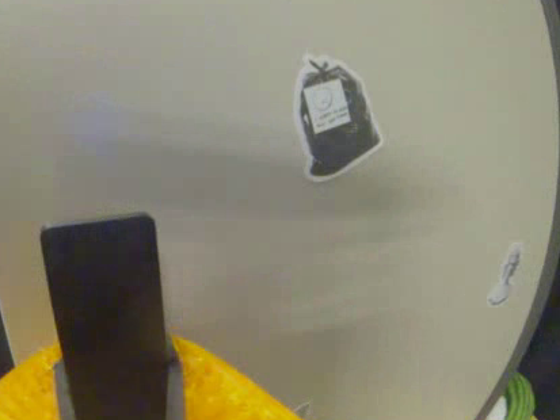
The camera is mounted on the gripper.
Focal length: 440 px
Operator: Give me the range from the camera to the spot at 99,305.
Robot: 12.0 centimeters.
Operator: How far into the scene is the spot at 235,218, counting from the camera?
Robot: 17.0 centimeters.
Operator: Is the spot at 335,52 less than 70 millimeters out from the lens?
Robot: No.
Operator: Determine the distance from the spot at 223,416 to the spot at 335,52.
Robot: 15.8 centimeters.
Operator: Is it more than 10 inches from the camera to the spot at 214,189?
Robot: No.
